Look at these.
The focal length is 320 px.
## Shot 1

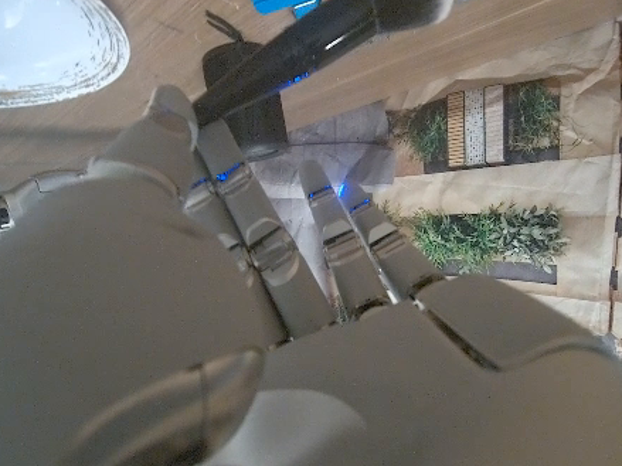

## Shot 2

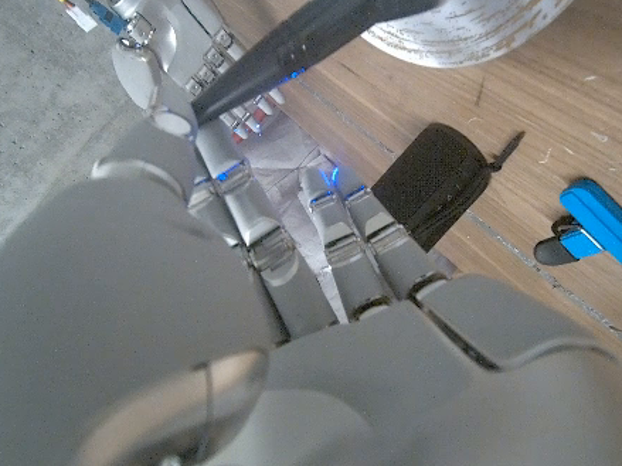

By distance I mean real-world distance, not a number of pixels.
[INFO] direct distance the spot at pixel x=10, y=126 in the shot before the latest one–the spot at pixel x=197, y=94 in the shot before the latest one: 25.0 cm
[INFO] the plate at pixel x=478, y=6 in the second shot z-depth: 16.6 cm
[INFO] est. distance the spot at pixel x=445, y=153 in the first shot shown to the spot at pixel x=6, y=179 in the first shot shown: 92.2 cm
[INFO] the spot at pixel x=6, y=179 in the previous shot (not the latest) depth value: 70.5 cm
